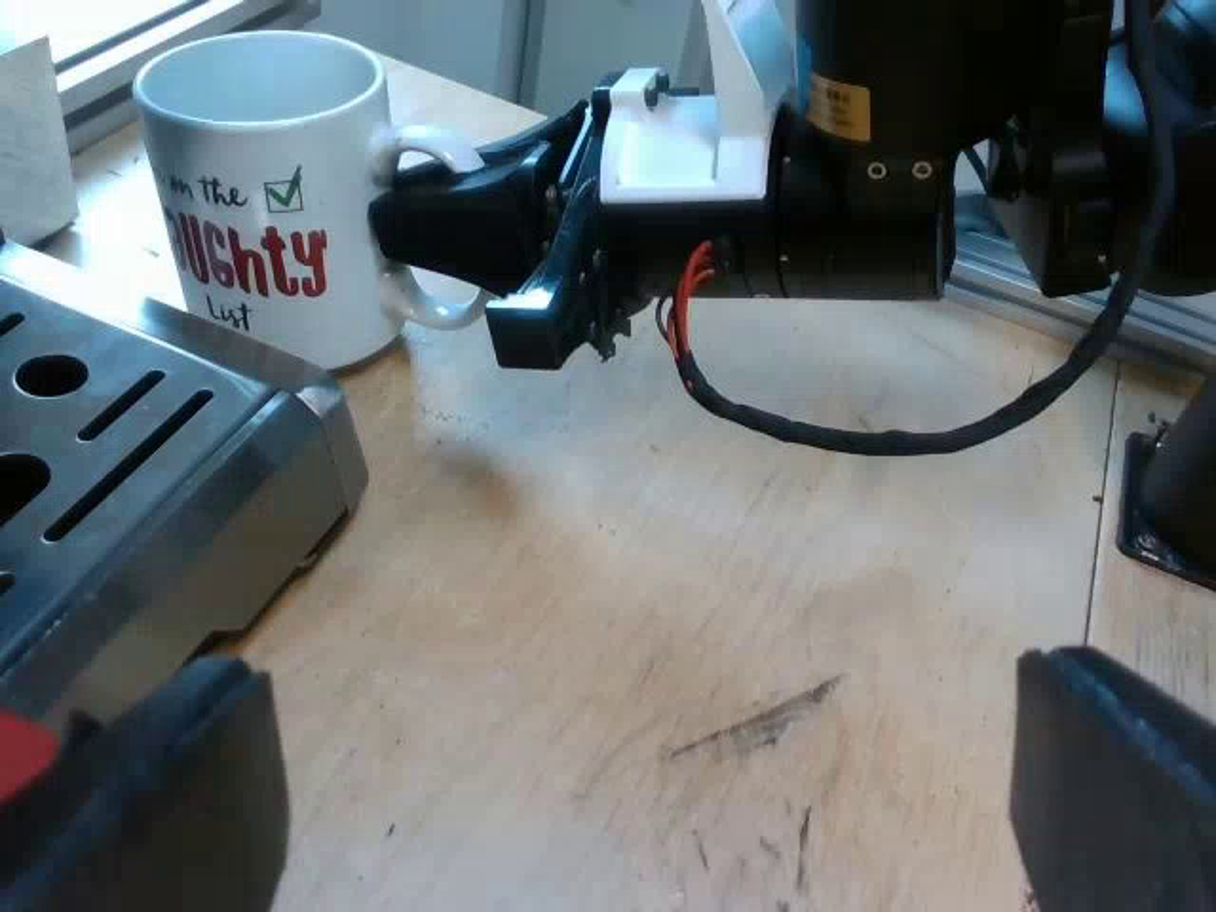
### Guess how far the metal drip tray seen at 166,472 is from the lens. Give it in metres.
0.307 m

